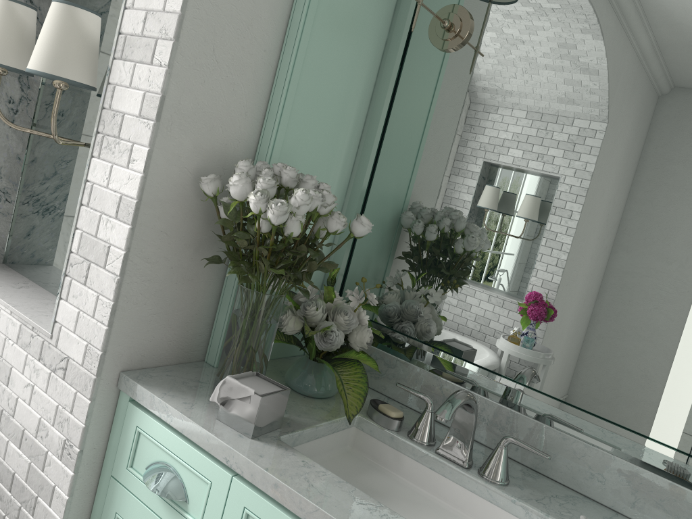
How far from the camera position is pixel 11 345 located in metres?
1.78

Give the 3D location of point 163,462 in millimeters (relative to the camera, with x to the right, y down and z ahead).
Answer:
(-453, 565, 1483)

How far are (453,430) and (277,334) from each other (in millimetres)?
592

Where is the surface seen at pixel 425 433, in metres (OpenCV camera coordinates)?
(0.22, 0.55, 1.64)

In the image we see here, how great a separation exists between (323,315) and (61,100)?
1.20 metres

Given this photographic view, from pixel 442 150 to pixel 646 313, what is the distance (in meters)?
0.76

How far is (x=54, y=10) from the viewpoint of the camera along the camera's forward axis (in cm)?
159

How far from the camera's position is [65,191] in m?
2.01

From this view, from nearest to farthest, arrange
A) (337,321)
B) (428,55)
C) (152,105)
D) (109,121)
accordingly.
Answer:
(152,105) → (109,121) → (337,321) → (428,55)

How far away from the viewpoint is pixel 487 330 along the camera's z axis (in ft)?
5.84

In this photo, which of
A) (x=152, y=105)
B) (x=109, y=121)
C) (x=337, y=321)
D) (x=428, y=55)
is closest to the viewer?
(x=152, y=105)

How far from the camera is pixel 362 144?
2064 mm

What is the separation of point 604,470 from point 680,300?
482mm

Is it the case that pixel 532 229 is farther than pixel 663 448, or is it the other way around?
pixel 532 229

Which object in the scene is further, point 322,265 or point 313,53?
point 313,53

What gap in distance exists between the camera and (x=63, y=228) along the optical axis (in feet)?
6.55

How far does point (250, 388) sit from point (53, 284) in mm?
975

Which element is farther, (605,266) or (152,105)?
(605,266)

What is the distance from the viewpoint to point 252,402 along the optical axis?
4.63 feet

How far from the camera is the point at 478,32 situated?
1867 mm

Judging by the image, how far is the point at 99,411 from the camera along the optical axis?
1572 millimetres

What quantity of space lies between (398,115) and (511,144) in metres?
0.41

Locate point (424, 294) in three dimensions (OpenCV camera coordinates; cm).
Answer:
(25, 19, 191)
